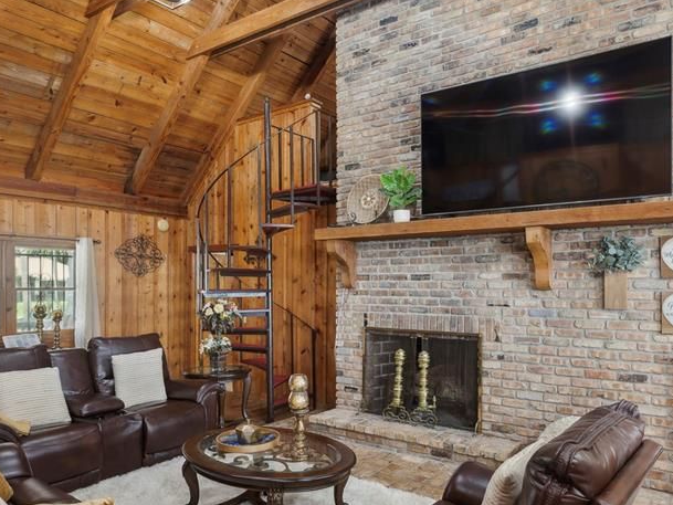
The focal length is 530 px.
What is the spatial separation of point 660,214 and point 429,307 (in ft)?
6.21

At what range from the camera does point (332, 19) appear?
6681 millimetres

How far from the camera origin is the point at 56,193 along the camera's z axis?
6.57 metres

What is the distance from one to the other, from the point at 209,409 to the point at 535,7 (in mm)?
4091

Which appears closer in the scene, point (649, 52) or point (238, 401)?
point (649, 52)

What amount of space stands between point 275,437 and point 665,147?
301cm

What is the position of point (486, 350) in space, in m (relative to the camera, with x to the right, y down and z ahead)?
(1.19, 0.78, 4.07)

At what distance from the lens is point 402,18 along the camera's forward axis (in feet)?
15.6

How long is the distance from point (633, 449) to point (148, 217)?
701 centimetres

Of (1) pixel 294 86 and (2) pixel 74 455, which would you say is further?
(1) pixel 294 86

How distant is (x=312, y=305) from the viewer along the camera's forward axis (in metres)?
6.52

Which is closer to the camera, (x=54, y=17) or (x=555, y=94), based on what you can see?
(x=555, y=94)

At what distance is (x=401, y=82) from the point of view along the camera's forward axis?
4.72 meters

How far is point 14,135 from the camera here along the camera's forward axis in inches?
237

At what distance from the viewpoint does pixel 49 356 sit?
426 cm

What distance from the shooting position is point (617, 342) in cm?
348

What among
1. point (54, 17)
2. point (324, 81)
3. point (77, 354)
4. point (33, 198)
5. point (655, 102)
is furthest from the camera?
point (324, 81)

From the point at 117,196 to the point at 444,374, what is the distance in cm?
497

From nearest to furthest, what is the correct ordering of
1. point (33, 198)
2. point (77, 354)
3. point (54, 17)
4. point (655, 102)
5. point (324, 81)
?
1. point (655, 102)
2. point (77, 354)
3. point (54, 17)
4. point (33, 198)
5. point (324, 81)

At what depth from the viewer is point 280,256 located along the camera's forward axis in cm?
677

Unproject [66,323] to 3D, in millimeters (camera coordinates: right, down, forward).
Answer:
(-3278, 882, 6605)

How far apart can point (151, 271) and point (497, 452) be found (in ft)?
18.0

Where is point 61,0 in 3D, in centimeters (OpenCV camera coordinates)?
(-260, -238, 532)
